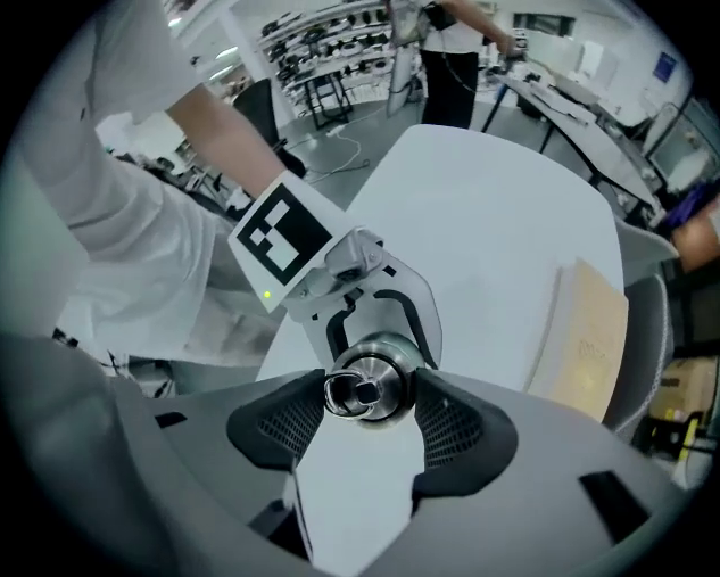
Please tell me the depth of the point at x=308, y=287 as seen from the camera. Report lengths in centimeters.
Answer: That's 12.9 centimetres.
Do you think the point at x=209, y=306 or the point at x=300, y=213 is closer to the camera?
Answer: That's the point at x=300, y=213.
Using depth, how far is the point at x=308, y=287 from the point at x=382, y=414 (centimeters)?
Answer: ~10.0 centimetres
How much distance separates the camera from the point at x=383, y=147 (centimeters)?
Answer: Looks like 129.9 centimetres.
